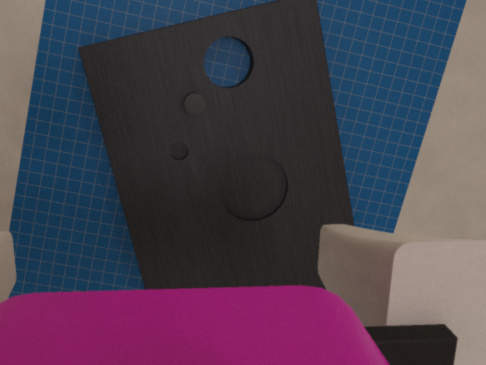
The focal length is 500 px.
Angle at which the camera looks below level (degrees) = 72
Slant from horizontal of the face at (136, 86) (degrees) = 0
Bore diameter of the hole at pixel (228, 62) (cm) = 3.0
